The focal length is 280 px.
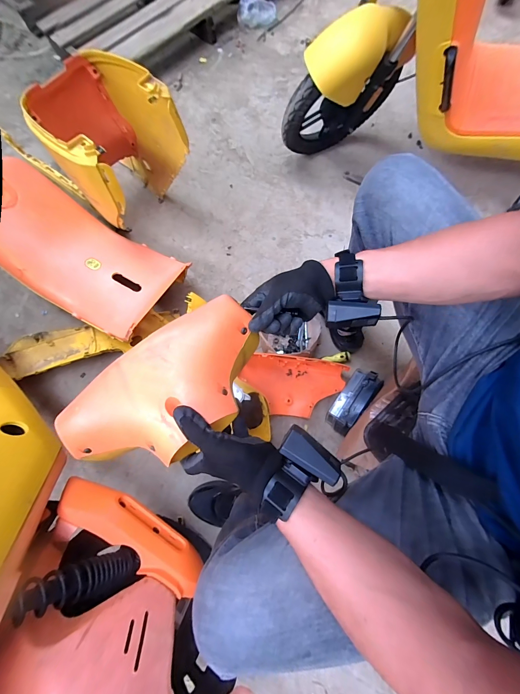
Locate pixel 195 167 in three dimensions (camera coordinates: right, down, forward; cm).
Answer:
(-26.0, -72.5, 113.1)

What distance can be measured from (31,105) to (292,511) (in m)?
1.018

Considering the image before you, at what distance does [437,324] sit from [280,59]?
5.245 feet

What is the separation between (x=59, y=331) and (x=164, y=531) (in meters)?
0.714

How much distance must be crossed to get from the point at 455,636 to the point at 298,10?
2329mm

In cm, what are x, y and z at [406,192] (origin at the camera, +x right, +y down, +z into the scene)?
(20.9, -22.0, 40.0)

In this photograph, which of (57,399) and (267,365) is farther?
(57,399)

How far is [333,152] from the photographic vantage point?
3.616 feet

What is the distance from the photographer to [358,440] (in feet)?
2.089

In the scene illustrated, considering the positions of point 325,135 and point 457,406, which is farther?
point 325,135

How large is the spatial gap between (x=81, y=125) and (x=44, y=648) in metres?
1.119

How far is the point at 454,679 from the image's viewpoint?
19.6 centimetres

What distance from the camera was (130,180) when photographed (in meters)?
1.150

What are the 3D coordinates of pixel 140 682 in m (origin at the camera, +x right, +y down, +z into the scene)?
(-0.156, 0.438, 0.366)

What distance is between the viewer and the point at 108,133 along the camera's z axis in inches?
34.00

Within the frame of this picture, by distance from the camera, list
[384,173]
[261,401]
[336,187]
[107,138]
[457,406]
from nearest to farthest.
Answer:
[457,406]
[384,173]
[261,401]
[107,138]
[336,187]

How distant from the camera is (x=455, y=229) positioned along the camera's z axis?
32.5 centimetres

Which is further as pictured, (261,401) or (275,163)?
(275,163)

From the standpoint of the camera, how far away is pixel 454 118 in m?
0.737

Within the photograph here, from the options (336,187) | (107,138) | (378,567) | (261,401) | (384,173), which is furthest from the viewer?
(336,187)

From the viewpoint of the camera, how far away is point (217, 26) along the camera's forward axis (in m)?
1.414

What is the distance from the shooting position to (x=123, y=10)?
1430 mm

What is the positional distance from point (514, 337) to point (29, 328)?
126.4 cm
